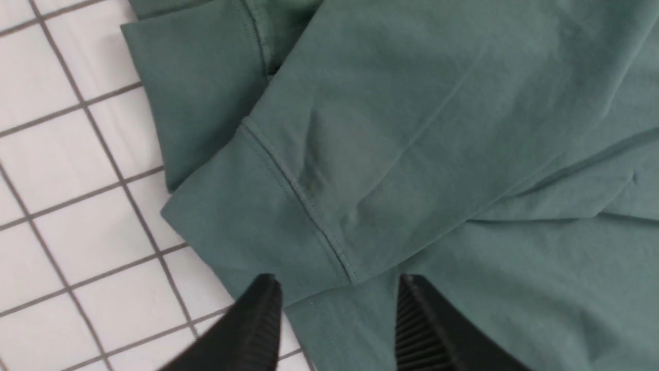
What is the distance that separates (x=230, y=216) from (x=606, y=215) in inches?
8.09

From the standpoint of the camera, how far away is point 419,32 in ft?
0.75

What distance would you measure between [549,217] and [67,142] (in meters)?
0.25

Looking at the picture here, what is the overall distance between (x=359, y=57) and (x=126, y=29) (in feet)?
0.35

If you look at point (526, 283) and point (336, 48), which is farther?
point (526, 283)

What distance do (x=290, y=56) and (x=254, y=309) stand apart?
15.4cm

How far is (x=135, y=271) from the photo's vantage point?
0.778ft

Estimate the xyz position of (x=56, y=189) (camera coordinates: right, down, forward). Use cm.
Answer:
(-13.2, -0.1, 22.5)

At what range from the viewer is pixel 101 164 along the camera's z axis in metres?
0.23

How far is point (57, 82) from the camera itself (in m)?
0.21

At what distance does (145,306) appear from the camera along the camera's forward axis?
0.24 meters

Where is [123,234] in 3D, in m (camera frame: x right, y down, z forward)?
(-0.104, 0.021, 0.233)

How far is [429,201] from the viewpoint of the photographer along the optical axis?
24.7cm

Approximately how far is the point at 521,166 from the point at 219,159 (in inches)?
6.18

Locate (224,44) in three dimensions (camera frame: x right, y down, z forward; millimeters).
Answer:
(-50, -69, 220)

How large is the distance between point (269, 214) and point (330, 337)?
0.269 feet

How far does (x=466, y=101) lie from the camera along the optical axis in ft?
0.78

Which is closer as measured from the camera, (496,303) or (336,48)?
(336,48)

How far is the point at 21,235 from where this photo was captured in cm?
22.7

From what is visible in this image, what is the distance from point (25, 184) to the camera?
223mm

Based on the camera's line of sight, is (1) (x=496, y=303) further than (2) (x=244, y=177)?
Yes
